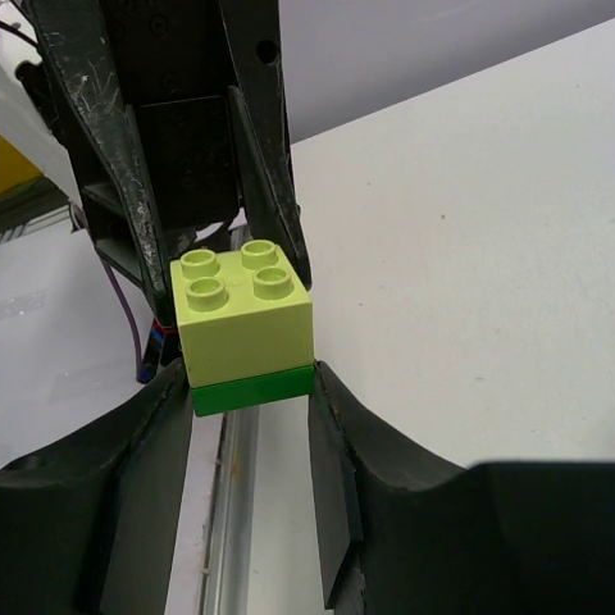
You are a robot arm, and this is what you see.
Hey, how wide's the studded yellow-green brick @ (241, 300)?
1.2 inches
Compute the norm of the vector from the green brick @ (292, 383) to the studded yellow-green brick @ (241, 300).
1.0 inches
